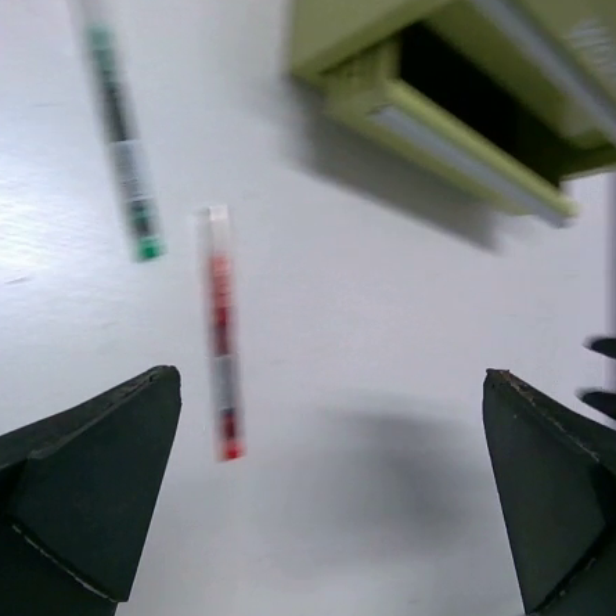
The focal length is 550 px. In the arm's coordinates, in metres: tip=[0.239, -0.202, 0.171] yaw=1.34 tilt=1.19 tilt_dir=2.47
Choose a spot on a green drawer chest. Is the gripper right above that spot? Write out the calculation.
Green drawer chest: at (608, 65)
Going straight down, the gripper lands at: (99, 379)
Gap right in the image ≈ 0.219 m
Gap up in the image ≈ 0.185 m
Image right, in the arm's axes = (cos(yaw), sin(yaw)) = (cos(1.34), sin(1.34)) = (0.229, 0.973)
Image up, in the arm's axes = (-sin(yaw), cos(yaw)) = (-0.973, 0.229)
Move = gap right · image right + gap up · image up = 0.219 · (0.229, 0.973) + 0.185 · (-0.973, 0.229) = (-0.130, 0.255) m
Target = tip + move = (0.239, -0.202) + (-0.130, 0.255) = (0.109, 0.053) m
Distance to move = √((-0.130)² + 0.255²) = 0.286 m
Lined up (within 0.02 m)? 0.286 ≥ 0.02, so no
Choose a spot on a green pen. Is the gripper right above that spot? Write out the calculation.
Green pen: at (123, 148)
Going straight down, the gripper lands at: (99, 379)
Gap right in the image ≈ 0.006 m
Gap up in the image ≈ 0.116 m
Image right, in the arm's axes = (cos(yaw), sin(yaw)) = (cos(1.34), sin(1.34)) = (0.229, 0.973)
Image up, in the arm's axes = (-sin(yaw), cos(yaw)) = (-0.973, 0.229)
Move = gap right · image right + gap up · image up = 0.006 · (0.229, 0.973) + 0.116 · (-0.973, 0.229) = (-0.111, 0.032) m
Target = tip + move = (0.239, -0.202) + (-0.111, 0.032) = (0.128, -0.170) m
Distance to move = √((-0.111)² + 0.032²) = 0.116 m
Lined up (within 0.02 m)? 0.116 ≥ 0.02, so no
